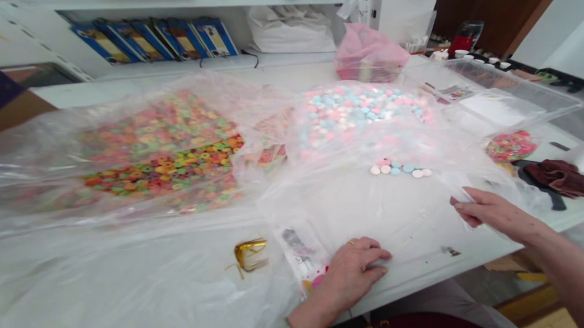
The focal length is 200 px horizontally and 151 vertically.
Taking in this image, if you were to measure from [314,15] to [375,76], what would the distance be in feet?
1.77

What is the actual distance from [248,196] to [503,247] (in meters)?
0.51

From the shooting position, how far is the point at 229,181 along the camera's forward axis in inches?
20.70

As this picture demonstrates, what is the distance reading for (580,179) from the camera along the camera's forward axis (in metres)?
0.27

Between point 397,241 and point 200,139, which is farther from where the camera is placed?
point 200,139

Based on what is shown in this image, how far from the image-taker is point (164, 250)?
0.43m

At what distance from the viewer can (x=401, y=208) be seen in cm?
38.9

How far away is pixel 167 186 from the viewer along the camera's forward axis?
52.8 cm

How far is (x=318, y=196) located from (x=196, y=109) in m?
0.40

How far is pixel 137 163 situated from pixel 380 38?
37.65 inches

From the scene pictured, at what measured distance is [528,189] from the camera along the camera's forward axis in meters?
0.27

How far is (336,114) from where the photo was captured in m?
0.52

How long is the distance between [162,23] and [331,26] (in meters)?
0.72

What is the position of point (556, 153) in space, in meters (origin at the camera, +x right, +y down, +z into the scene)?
(0.712, -0.030, 0.353)

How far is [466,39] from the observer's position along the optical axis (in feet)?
2.85

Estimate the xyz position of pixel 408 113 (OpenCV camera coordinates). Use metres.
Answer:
(0.324, -0.190, 0.488)

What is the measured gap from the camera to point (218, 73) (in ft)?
1.59

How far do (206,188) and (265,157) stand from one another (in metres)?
0.14

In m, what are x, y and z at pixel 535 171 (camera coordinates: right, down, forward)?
(0.563, 0.032, 0.325)
